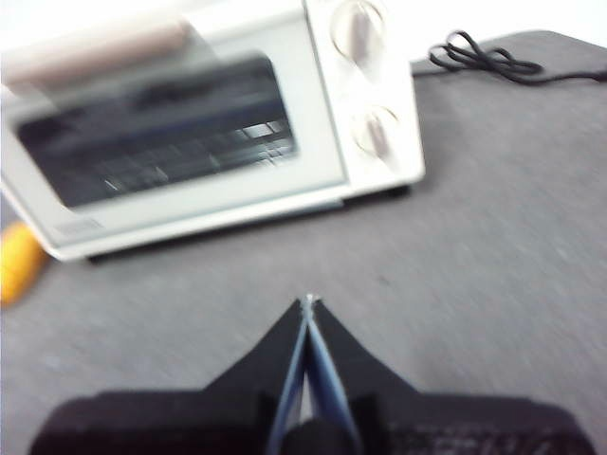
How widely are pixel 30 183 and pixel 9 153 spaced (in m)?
0.030

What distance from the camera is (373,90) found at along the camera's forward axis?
32.6 cm

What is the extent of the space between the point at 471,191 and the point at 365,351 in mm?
320

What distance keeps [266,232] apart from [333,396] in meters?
0.330

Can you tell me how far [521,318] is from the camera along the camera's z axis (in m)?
0.262

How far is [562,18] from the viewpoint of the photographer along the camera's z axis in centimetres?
71.8

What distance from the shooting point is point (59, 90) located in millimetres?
325

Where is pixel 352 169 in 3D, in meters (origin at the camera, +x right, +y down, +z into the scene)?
(0.035, -0.049, 0.364)

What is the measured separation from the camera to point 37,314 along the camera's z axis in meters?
0.394

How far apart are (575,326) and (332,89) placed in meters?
0.226

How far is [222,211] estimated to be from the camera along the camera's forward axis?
39.0 cm

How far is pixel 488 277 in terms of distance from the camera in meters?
0.295

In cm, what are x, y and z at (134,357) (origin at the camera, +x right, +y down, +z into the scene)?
(-13.1, 9.8, 31.8)

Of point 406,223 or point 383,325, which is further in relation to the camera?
point 406,223

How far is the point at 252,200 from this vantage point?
38.4 cm

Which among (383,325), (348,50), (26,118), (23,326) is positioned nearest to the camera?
(383,325)

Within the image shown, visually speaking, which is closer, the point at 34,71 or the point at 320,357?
the point at 320,357

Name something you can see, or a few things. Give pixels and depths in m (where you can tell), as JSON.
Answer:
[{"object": "oven", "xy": [208, 132], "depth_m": 0.349}, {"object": "bright yellow-orange ball", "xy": [18, 262], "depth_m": 0.426}, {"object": "black cable", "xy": [484, 58]}]
